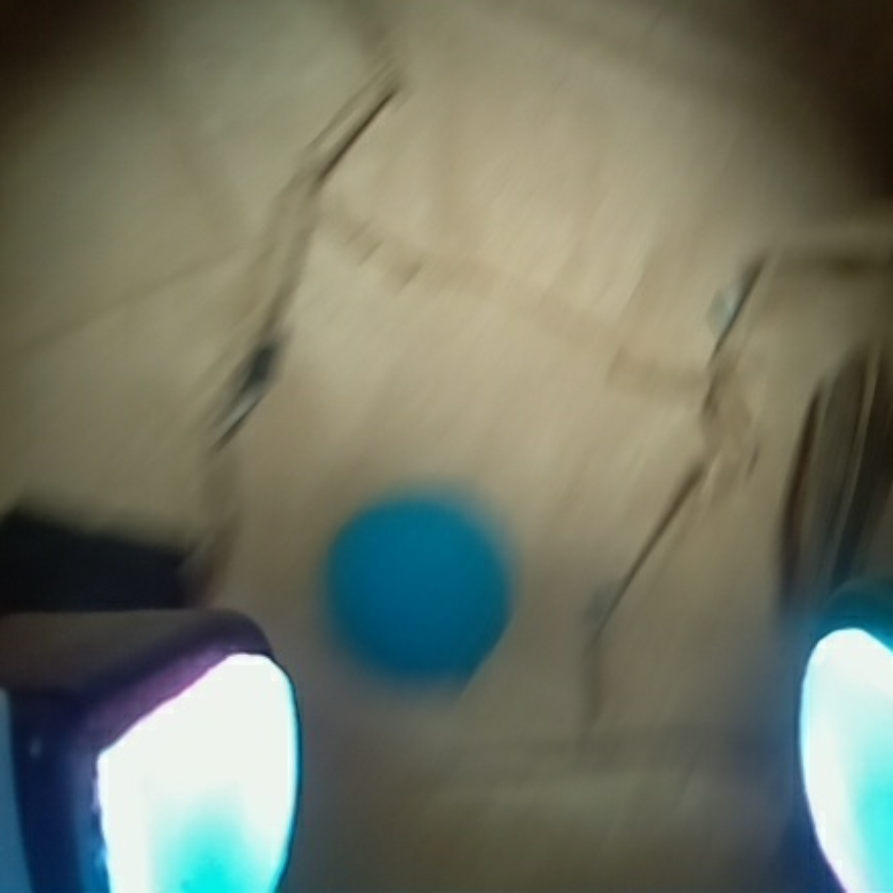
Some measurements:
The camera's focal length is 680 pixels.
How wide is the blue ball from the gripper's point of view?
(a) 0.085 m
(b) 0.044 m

(b)

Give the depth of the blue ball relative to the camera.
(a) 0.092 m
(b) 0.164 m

(b)

